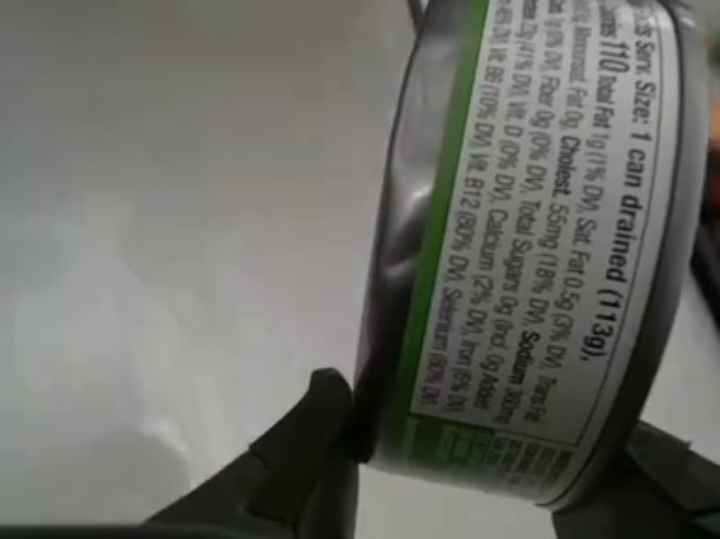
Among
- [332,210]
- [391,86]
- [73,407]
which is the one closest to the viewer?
[73,407]

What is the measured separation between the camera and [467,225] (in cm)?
6.8

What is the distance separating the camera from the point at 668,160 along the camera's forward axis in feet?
0.22

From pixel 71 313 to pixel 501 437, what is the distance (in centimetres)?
20.6

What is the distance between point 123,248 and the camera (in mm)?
259

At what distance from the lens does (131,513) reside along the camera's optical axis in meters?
0.21

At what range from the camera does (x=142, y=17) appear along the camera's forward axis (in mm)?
324

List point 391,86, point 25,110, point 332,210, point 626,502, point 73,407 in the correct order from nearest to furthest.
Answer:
point 626,502 < point 73,407 < point 25,110 < point 332,210 < point 391,86

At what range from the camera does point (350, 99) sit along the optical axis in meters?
0.38

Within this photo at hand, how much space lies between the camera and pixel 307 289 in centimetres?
29.8

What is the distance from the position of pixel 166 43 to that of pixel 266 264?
133mm

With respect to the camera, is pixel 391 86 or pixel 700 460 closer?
pixel 700 460

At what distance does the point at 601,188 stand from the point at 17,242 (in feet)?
0.77

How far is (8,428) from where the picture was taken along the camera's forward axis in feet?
0.68

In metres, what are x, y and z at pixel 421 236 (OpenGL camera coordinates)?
(0.007, 0.004, -0.069)

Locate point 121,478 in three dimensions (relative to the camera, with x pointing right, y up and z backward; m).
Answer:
(-0.086, -0.076, -0.217)

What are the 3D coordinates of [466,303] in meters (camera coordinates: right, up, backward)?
(0.012, -0.004, -0.069)

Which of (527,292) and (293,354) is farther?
(293,354)

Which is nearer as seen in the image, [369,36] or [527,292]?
[527,292]

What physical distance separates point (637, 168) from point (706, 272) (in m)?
0.51

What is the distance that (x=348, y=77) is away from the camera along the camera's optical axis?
0.39 meters

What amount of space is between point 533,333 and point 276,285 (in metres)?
0.23
